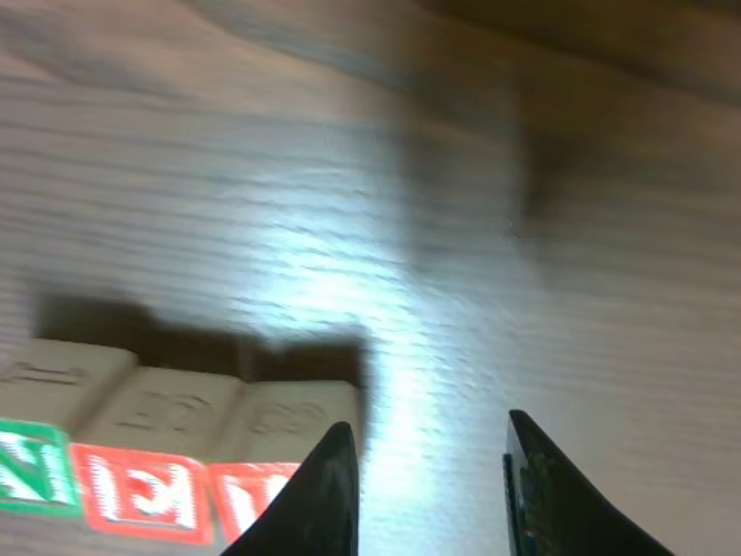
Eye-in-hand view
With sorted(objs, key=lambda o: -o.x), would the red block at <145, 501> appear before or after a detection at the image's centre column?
After.
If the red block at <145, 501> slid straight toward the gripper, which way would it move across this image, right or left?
Right.
